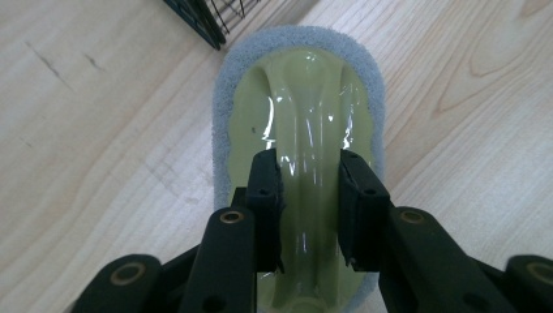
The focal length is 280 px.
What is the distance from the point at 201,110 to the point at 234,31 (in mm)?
50

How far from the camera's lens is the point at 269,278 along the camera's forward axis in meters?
0.09

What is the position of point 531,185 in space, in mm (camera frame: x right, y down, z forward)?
(139, 16, 153)

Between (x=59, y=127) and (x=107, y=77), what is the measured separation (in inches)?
1.62

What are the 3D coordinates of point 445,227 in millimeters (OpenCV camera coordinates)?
(93, 39, 155)

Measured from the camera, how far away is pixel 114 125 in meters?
0.17

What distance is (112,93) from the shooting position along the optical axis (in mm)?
166

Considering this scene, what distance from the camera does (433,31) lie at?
0.16 metres

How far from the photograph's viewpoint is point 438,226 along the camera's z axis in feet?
0.22

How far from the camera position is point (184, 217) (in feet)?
0.53

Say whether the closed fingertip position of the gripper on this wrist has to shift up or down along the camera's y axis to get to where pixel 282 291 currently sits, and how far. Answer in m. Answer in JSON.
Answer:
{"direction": "down", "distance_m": 0.036}

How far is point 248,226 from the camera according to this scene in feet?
0.22

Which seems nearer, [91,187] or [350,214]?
[350,214]

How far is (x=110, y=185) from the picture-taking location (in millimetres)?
165

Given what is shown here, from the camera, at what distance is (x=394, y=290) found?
6.8 cm

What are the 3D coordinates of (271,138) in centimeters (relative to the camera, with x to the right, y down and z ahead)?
(-0.2, -0.6, 10.0)

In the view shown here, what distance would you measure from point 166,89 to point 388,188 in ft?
0.46

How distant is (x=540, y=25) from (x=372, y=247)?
172 mm

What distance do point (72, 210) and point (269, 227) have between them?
0.15 m

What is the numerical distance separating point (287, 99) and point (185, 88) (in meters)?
0.10

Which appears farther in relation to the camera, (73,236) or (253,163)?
(73,236)

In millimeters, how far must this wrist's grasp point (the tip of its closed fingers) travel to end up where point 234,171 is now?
27

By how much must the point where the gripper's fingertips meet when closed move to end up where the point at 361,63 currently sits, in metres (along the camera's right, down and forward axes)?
(0.027, -0.047, 0.006)

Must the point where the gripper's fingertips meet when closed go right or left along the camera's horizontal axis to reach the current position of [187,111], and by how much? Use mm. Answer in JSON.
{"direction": "left", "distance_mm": 62}
